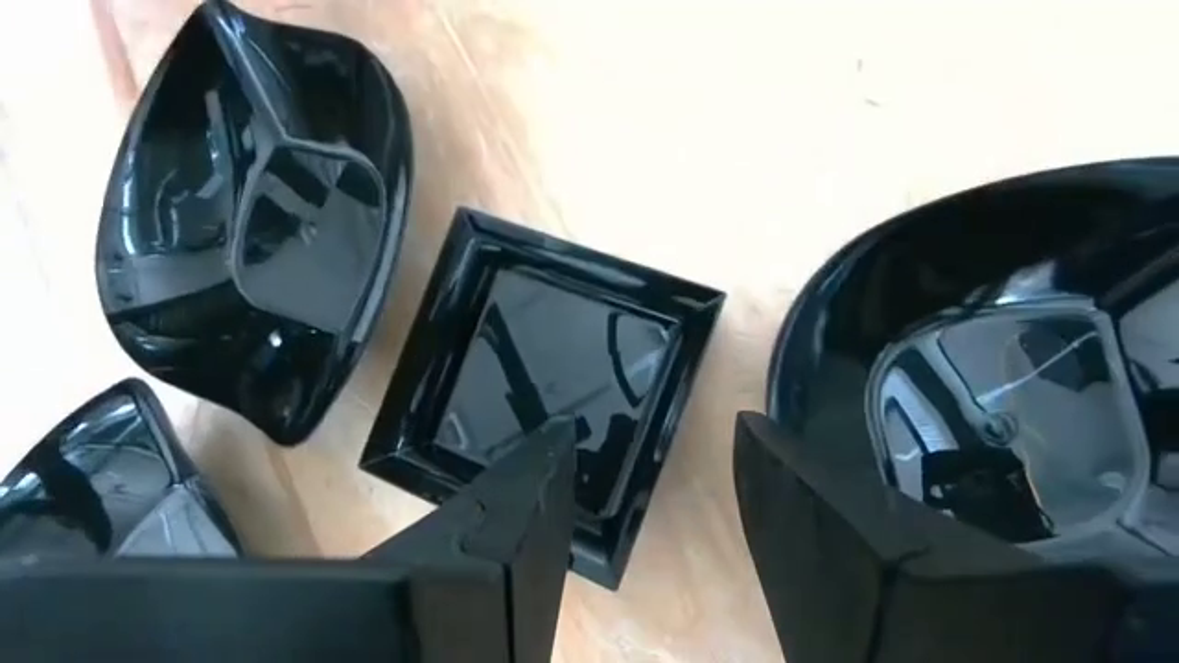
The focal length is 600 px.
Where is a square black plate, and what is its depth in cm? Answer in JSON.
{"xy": [559, 330], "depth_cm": 13.7}
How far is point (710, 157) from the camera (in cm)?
13.6
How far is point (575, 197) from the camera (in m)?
0.143
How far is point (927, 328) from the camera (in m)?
0.103
